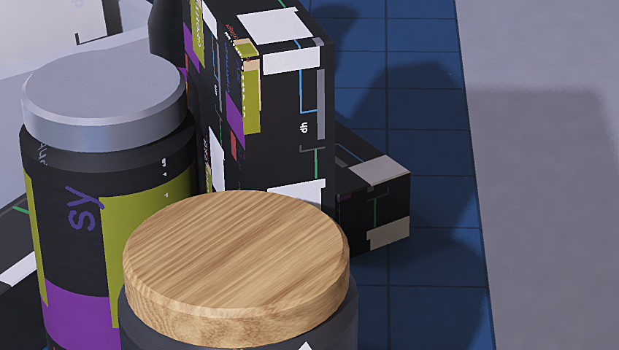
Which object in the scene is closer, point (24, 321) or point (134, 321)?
point (134, 321)

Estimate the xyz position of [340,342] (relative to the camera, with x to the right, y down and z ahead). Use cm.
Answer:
(1.0, 5.2, 42.7)

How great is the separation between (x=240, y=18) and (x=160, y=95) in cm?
5.1

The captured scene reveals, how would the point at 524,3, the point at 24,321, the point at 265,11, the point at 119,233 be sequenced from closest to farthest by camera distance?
1. the point at 265,11
2. the point at 119,233
3. the point at 24,321
4. the point at 524,3

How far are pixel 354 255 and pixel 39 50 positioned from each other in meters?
0.201

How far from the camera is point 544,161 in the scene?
6.988ft

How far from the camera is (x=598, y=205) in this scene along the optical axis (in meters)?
2.016

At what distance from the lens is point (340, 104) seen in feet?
2.669

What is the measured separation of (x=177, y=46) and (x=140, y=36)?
7.4cm

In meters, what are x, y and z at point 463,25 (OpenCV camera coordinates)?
(0.287, -0.279, 2.569)

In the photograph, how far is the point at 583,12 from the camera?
2614mm

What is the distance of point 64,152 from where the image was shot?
1.654 ft

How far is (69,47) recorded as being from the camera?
0.734 meters

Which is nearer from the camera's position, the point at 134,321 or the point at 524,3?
the point at 134,321

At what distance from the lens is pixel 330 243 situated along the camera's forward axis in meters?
0.434

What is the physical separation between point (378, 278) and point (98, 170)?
199 mm

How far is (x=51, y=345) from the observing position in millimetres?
561
